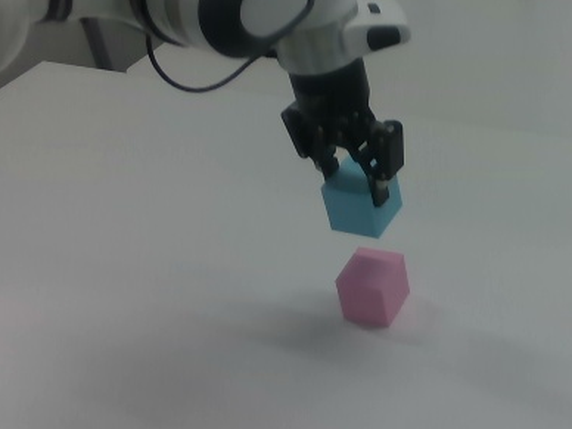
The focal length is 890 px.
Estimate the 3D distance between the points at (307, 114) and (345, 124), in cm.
4.2
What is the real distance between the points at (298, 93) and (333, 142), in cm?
7.8
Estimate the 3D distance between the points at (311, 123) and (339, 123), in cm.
4.0
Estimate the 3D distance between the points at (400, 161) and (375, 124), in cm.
5.2
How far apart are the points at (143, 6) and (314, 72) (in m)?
0.175
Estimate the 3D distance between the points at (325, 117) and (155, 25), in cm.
18.4
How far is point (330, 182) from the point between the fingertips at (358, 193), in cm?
3.3
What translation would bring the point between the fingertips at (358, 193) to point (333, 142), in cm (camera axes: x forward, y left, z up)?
-4.8, 2.4, 5.5
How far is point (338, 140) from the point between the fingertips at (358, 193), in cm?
8.0
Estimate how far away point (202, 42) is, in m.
0.734
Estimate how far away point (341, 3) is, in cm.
80.8
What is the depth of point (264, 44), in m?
0.757
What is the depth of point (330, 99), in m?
0.855
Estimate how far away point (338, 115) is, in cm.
86.6
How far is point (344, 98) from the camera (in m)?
0.858
